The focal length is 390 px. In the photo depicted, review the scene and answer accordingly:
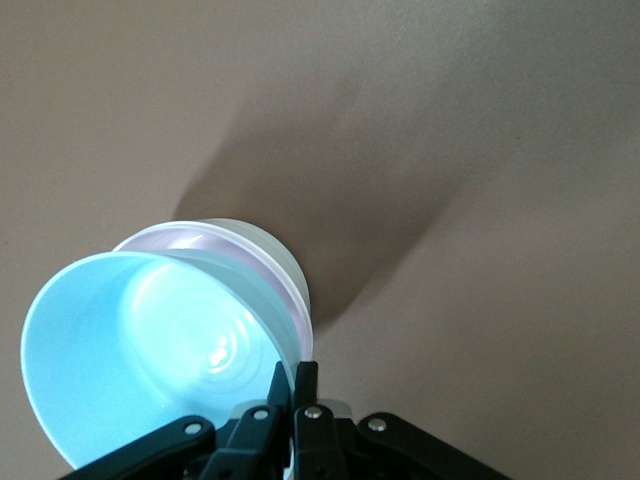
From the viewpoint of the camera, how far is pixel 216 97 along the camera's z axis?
0.211 m

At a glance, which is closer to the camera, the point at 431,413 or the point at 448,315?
the point at 448,315

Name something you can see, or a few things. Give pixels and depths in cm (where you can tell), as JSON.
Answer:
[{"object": "white bowl", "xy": [275, 255], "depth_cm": 20.9}, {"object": "pink bowl", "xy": [200, 243]}, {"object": "blue bowl", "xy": [130, 371], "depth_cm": 19.7}]

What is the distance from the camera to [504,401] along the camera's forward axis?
0.786ft

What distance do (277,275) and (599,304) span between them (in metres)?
0.175

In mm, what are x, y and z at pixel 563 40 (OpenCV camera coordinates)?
(109, -91, 173)

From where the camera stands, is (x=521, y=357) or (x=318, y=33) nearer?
(x=318, y=33)

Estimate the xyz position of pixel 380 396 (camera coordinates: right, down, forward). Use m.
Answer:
(0.038, 0.103, 0.256)

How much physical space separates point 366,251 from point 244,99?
0.354ft

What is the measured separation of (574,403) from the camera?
231mm

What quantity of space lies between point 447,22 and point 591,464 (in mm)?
274

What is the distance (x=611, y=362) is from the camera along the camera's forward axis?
0.717ft

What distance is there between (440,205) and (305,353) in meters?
0.105

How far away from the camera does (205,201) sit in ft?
0.764

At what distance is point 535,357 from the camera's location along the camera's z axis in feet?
0.742

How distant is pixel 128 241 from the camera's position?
0.216 metres

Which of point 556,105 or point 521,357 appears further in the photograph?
point 521,357

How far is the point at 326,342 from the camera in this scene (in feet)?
0.818
